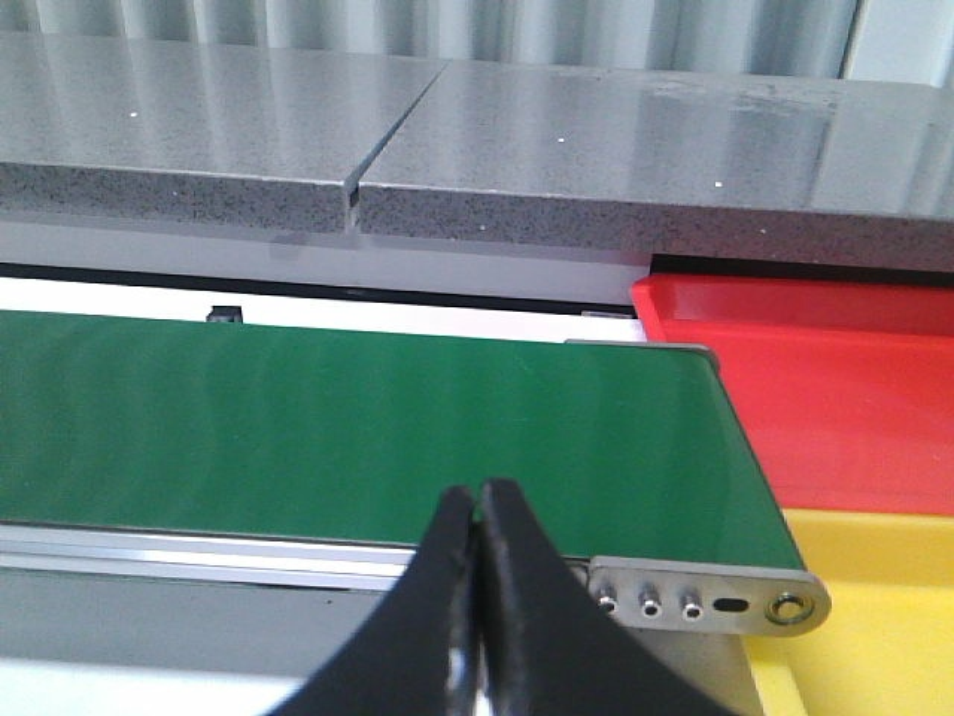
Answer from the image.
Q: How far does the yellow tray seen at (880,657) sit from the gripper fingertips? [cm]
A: about 26.6cm
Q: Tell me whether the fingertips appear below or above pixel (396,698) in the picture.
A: above
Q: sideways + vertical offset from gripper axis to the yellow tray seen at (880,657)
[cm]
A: 16.2cm right, then 15.6cm down
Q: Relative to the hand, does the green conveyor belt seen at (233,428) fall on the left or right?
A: left
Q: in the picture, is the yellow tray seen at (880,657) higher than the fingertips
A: no
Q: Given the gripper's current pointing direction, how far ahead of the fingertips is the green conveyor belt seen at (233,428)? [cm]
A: about 17.5cm
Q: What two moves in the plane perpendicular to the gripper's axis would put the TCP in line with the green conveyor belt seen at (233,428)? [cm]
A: 10.4cm left, then 7.1cm down
